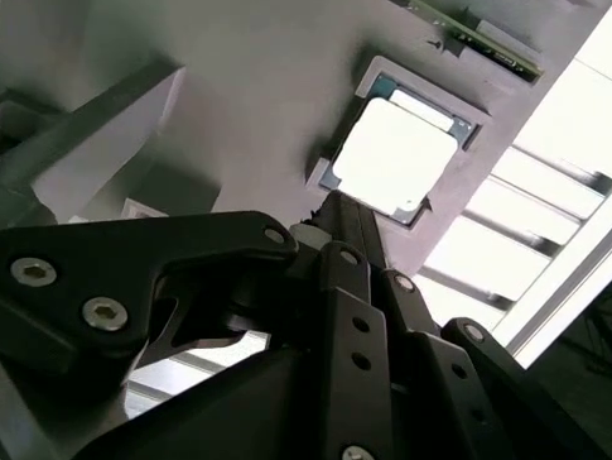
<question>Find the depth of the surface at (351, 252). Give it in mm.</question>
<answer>127 mm from the camera.</answer>
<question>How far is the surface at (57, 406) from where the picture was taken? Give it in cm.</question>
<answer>It's roughly 7.0 cm from the lens.</answer>
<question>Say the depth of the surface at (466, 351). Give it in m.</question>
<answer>Depth: 0.104 m.</answer>
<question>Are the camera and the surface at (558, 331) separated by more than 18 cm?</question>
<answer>yes</answer>
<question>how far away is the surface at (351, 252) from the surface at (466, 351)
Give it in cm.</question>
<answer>Roughly 3.7 cm in a straight line.</answer>
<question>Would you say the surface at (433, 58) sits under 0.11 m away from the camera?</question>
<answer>no</answer>
